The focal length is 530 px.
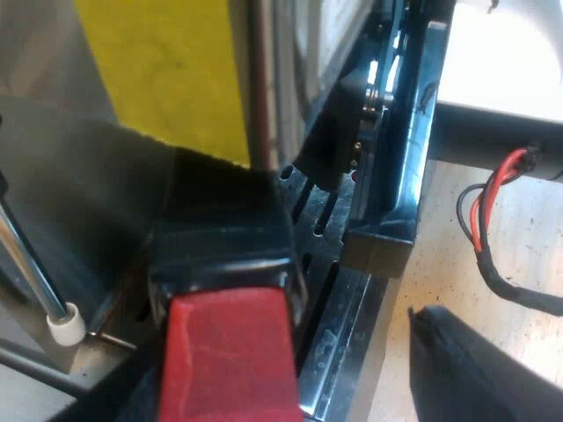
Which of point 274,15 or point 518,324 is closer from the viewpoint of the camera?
point 274,15

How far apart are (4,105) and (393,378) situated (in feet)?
0.75

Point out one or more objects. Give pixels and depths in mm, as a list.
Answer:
- espresso machine [44, 70]: 93 mm
- yellow sticker [167, 70]: 79 mm

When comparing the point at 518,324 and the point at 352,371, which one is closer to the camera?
the point at 352,371

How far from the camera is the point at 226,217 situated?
0.10 metres

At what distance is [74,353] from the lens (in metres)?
0.25

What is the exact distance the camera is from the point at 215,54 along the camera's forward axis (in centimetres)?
7.4

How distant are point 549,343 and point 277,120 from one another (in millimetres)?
289

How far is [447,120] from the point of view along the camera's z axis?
0.684 ft

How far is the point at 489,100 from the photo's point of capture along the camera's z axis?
203 mm

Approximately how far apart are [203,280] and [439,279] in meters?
0.27

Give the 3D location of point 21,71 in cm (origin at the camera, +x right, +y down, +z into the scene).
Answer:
(-4.7, -2.7, 9.5)

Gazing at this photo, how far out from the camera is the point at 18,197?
0.19 metres

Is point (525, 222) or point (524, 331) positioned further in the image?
point (525, 222)

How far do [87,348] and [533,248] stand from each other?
278mm

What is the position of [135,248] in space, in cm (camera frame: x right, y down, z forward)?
(-8.0, 1.2, 27.9)

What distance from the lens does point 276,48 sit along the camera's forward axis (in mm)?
74

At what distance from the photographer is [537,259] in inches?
13.72
